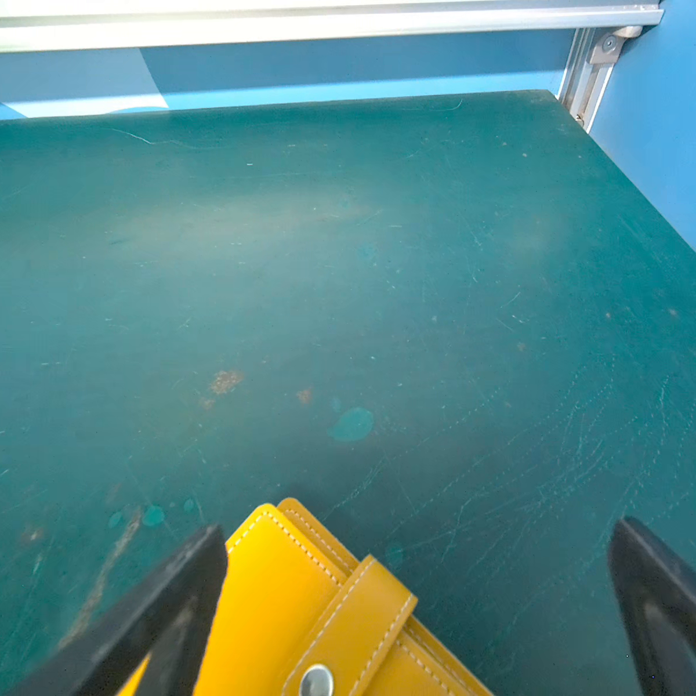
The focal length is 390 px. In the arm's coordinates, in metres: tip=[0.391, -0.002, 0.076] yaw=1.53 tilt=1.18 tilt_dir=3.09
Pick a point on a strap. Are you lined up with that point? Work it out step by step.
Strap: at (356, 629)
Going straight down, the gripper lands at: (396, 581)
Gap right in the image ~ -0.013 m
Gap up in the image ~ -0.012 m
Image right, in the arm's axes = (cos(yaw), sin(yaw)) = (cos(1.53), sin(1.53)) = (0.041, 0.999)
Image up, in the arm's axes = (-sin(yaw), cos(yaw)) = (-0.999, 0.041)
Move = gap right * image right + gap up * image up = -0.013 * (0.041, 0.999) + (-0.012) * (-0.999, 0.041) = (0.011, -0.013) m
Goal = tip + move = (0.391, -0.002) + (0.011, -0.013) = (0.402, -0.015) m
Distance to move = sqrt(0.011**2 + (-0.013)**2) = 0.017 m
Lined up (within 0.02 m)? 0.017 < 0.02, so yes
